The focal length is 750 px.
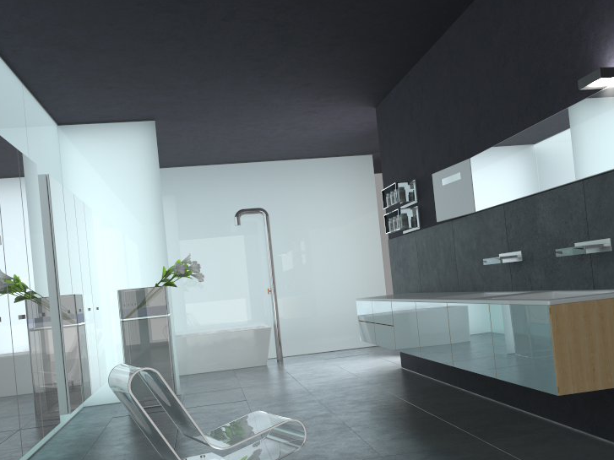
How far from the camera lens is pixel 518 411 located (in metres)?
6.54

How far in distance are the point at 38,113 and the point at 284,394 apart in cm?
444

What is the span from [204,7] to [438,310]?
10.8 ft

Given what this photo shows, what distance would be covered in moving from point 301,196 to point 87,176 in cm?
514

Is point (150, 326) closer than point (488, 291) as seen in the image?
No

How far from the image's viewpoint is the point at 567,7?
5273mm

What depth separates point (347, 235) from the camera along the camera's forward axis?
14.6 m

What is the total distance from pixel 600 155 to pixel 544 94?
0.98m

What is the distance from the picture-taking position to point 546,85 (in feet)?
18.6

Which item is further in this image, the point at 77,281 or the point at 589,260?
the point at 77,281

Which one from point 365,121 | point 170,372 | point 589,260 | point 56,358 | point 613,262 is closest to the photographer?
point 613,262

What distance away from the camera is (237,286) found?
1426cm

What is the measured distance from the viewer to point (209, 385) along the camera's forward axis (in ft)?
36.1

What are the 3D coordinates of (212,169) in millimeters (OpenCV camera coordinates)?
(-1780, -1143, 14392)

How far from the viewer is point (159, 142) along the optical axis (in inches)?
473

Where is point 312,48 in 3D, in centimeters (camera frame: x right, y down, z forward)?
(7, -190, 798)

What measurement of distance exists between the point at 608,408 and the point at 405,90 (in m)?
5.29

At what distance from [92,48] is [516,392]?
516cm

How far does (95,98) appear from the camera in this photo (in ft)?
30.2

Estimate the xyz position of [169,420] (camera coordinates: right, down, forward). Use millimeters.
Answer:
(-1498, 2081, 8177)

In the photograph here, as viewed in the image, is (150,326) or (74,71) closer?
(74,71)

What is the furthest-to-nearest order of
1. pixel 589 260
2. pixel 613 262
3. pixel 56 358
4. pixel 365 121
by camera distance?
pixel 365 121, pixel 56 358, pixel 589 260, pixel 613 262

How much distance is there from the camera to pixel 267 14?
6.91 m
